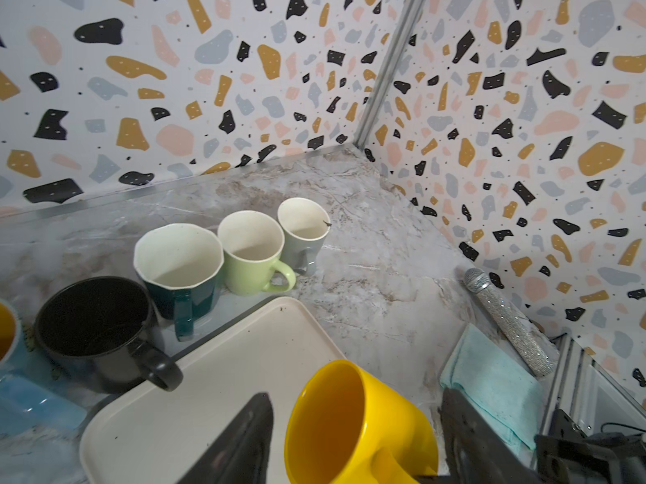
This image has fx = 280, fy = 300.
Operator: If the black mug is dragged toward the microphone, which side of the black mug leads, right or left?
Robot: Right.
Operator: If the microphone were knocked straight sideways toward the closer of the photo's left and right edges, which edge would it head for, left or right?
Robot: Right.
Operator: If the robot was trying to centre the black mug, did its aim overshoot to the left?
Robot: No.
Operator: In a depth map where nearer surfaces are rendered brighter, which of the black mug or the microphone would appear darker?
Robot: The microphone.
